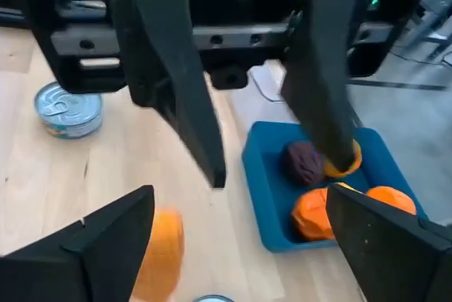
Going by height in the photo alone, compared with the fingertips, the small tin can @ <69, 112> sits higher.
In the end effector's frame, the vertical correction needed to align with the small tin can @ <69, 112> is 2.6cm down.
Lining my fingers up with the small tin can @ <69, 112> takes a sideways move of 21.2cm left.
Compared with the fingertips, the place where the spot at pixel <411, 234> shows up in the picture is lower.
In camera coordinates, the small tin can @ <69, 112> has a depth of 36.9cm.
